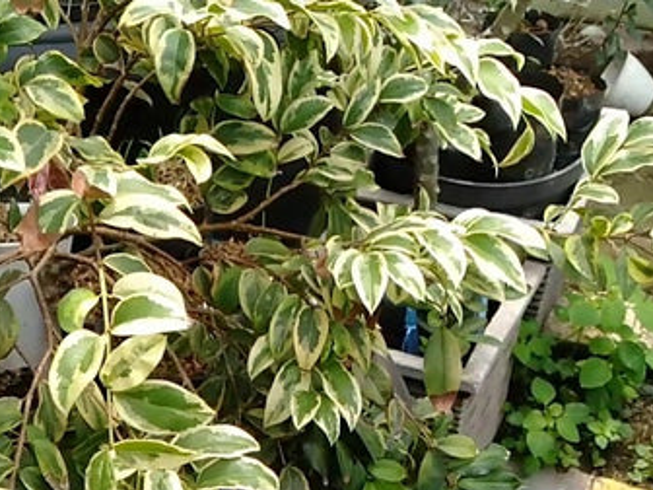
Q1. what is distance of the large black plastic pot seen at (486, 191) to the camera
Give it in centimeters.
A1. About 206 cm

